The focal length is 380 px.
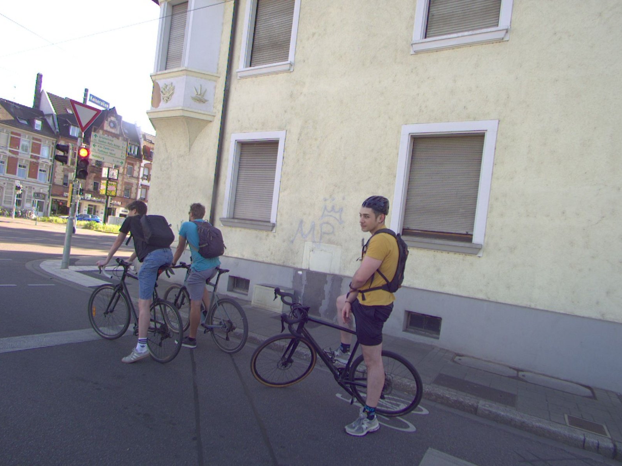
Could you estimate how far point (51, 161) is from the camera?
53288 mm

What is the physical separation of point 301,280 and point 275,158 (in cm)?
267

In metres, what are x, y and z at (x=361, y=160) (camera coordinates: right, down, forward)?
(0.94, -1.30, 7.29)

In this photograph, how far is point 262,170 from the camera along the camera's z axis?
8607mm

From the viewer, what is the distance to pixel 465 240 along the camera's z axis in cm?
645

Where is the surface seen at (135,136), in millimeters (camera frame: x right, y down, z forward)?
(-31243, -16529, 67604)

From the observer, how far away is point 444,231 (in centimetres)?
663

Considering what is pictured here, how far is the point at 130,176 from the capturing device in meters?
64.3

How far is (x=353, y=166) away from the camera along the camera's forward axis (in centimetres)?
736

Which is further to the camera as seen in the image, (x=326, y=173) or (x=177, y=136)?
(x=177, y=136)

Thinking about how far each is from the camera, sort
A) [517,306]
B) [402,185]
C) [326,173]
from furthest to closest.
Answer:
[326,173] > [402,185] > [517,306]

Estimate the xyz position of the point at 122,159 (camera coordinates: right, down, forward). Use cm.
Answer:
(-545, -205, 1094)

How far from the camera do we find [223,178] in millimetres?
8958

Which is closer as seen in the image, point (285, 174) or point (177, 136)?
point (285, 174)

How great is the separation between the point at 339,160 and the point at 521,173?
307 cm

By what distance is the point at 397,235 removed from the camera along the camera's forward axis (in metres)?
3.30

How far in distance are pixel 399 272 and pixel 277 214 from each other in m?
5.14

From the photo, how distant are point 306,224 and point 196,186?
10.8ft

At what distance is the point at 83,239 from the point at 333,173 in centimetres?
2011

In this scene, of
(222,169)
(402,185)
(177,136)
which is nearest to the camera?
(402,185)

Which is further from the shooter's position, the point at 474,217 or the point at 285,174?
the point at 285,174

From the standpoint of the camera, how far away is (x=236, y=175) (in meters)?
8.91

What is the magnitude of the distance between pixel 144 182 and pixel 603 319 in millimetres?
70249
